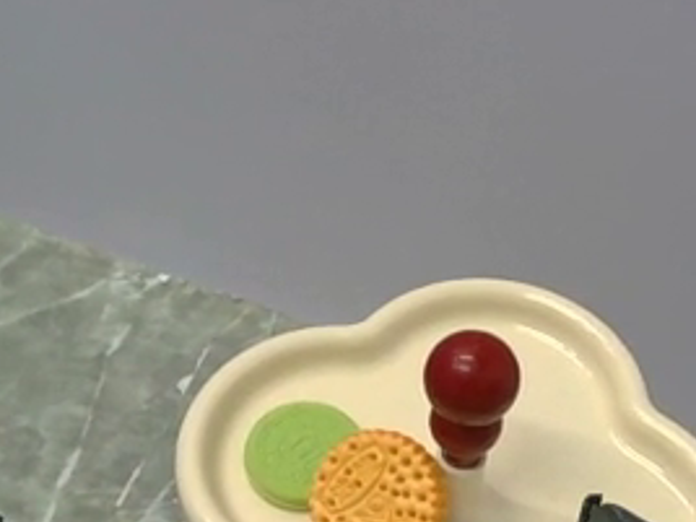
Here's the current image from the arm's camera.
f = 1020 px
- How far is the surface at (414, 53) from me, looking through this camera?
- 60.1 centimeters.
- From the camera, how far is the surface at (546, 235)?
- 64.5 centimeters.
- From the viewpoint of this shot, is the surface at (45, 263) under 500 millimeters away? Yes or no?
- No.
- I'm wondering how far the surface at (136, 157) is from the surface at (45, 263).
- 11.1 centimeters.
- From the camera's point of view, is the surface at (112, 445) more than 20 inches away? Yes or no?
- Yes.
